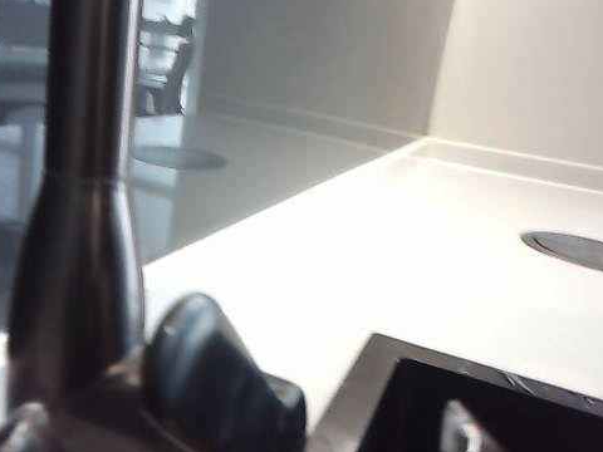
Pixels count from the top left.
Work out how far the surface at (484, 339) is from the camera's viewpoint. Answer in centimetres. No need to be exact. Digits only. Answer: 44
Is the surface at (127, 148) nearer the camera than the surface at (488, 211), or is it the reverse? Answer: surface at (127, 148)
I need to know: is the surface at (392, 352) nearer the camera than the surface at (592, 284) is? Write 1 for yes and 0 for no. Answer: 1
How far is the surface at (119, 430) from me, looking through this camera in centimetres? No need to be exact. Digits only. Answer: 16
How much distance separates the camera from the surface at (102, 324) in centimetres? No need to be exact. Digits only. Answer: 16
In three-dimensional space, how far apart are the surface at (119, 430) and the surface at (484, 339) in centimetres? No need to be exact. Digits only. Answer: 34
